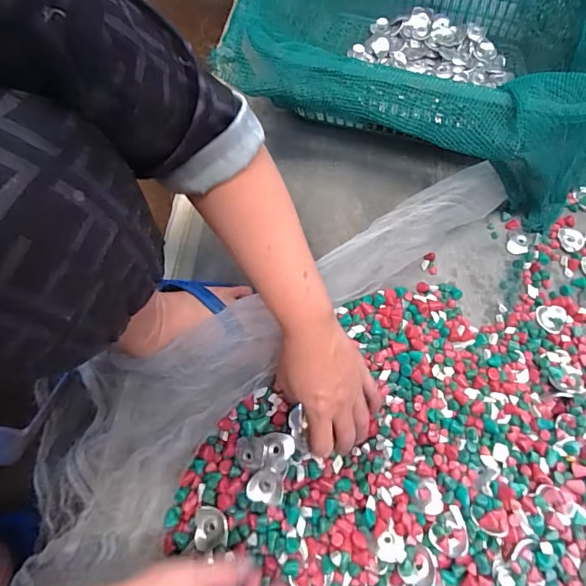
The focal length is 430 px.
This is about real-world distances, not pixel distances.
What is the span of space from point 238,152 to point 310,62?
0.216m

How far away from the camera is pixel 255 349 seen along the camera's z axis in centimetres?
49.2

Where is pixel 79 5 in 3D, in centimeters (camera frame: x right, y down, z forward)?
(-9.3, -12.8, 18.2)

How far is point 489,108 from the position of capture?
0.434 m

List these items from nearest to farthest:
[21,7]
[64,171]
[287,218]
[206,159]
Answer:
1. [21,7]
2. [64,171]
3. [206,159]
4. [287,218]

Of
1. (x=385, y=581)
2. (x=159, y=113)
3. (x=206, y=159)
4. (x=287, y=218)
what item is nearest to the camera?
(x=159, y=113)

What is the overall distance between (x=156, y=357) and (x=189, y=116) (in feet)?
0.910

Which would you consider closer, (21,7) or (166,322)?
(21,7)

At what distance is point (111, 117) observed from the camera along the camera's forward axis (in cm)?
23.1

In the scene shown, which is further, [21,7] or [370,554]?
[370,554]

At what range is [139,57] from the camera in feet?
0.756

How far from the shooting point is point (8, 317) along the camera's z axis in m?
0.197

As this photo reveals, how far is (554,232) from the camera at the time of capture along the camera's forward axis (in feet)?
1.769

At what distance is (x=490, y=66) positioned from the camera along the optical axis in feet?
2.026

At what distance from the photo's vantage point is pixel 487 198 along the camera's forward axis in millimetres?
490

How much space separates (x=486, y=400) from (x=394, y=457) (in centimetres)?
12.3

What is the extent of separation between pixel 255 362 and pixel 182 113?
0.294m

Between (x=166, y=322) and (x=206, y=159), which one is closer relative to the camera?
(x=206, y=159)

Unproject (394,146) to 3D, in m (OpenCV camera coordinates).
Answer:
(0.152, -0.221, 0.595)

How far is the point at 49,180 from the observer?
0.179m

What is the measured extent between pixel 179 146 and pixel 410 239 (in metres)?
0.276

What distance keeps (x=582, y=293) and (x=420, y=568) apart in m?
0.365

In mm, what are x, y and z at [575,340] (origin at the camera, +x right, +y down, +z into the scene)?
(340, 55, 490)
